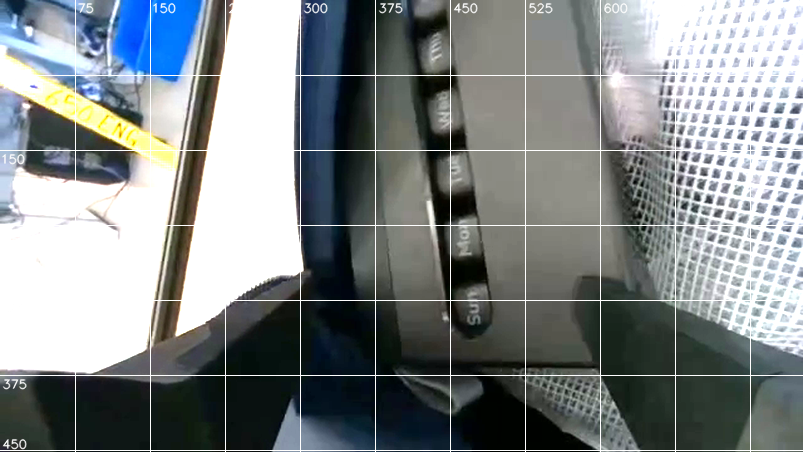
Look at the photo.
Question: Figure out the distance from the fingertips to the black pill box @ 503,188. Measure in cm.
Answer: 3.9cm

